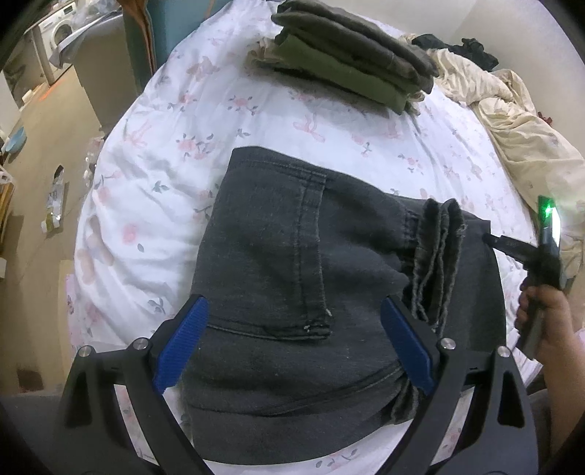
What's the depth of the floral bed at column 164, row 153 in this frame (millimetres)? A rough figure will do. Tell me briefly.
Looks like 220 millimetres.

Distance of point column 215, row 88 from the lens (millimetres)? A rough figure will do. Tell me briefly.
Approximately 280 millimetres.

Give the depth of point column 333, row 80 relative to the camera. Report lengths in millimetres. A rough figure will do. Tell me briefly.
Maybe 303 millimetres.

How far away does point column 153, row 291 sit from the point where this was shot (millimetres)? A rough figure will do. Tell me briefly.
Depth: 165 millimetres.

How far from the camera would you say point column 267, row 119 is (millimetres)? A rough figure will do. Tell me briefly.
Estimated at 280 millimetres.

whats closer to the camera point column 479, row 237 or point column 125, row 90
Tell me briefly.
The closer one is point column 479, row 237.

Could you estimate how far point column 214, row 101 is from the camera (millimetres)? A rough figure will do. Tell me briefly.
Estimated at 270 millimetres.

